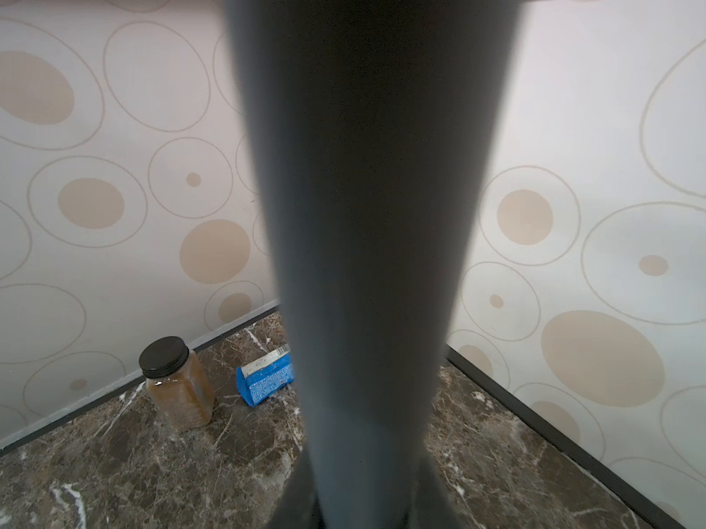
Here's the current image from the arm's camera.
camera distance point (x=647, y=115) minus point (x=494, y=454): -11.0 cm
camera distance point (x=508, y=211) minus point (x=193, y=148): -7.8 cm
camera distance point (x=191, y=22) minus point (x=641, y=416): 5.8 cm
